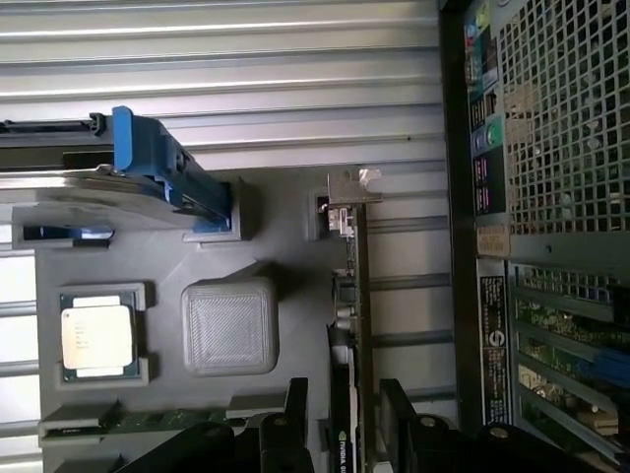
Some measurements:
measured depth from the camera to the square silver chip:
9.1 inches
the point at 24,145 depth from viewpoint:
4.1 inches
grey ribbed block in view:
Yep
